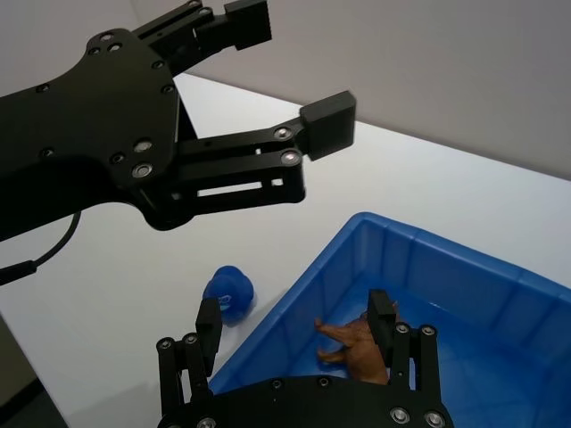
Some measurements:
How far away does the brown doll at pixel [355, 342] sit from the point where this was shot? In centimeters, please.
roughly 26.0 centimeters
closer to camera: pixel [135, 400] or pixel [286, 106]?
pixel [135, 400]
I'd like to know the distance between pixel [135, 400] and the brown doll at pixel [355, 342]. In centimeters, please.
roughly 18.5 centimeters
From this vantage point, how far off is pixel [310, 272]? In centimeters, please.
roughly 26.3 centimeters
